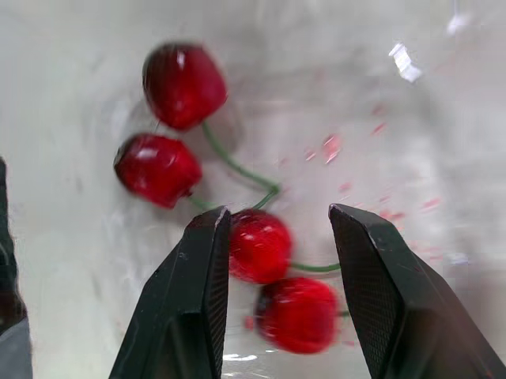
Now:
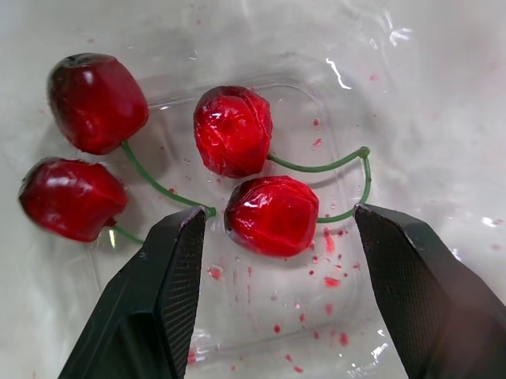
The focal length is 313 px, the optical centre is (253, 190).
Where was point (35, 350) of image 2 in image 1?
[115, 302]
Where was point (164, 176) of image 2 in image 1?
[235, 154]
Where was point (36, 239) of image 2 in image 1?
[120, 206]
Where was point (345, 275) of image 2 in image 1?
hidden
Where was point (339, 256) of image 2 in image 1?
hidden
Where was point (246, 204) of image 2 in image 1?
moved
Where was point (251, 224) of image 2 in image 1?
moved
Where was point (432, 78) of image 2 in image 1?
[500, 71]
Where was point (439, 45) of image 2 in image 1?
out of view
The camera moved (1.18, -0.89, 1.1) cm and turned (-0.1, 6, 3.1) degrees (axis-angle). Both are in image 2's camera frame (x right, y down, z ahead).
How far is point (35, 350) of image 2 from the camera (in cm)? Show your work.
In image 1: (115, 302)
Lens distortion: small
With the camera's turn undone = (115, 302) rotated by (0.1, -6, -3.1) degrees = (81, 316)
Shift in x = 81 − 35 = 46 px
Pixels from centre = 81 − 253 = -172 px
Depth = (focal length × move right − pixels from centre × move ahead) / shift = (313 × 1.18 − (-172) × 1.1) / 46 = (369.34 − (-189.2)) / 46 = 558.54 / 46 = 12.1 cm
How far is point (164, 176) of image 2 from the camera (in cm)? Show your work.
In image 1: (235, 154)
Lens distortion: small
With the camera's turn undone = (235, 154) rotated by (0.1, -6, -3.1) degrees = (200, 155)
Shift in x = 200 − 164 = 36 px
Pixels from centre = 200 − 253 = -53 px
Depth = (focal length × move right − pixels from centre × move ahead) / shift = (313 × 1.18 − (-53) × 1.1) / 36 = (369.34 − (-58.3)) / 36 = 427.64 / 36 = 11.9 cm
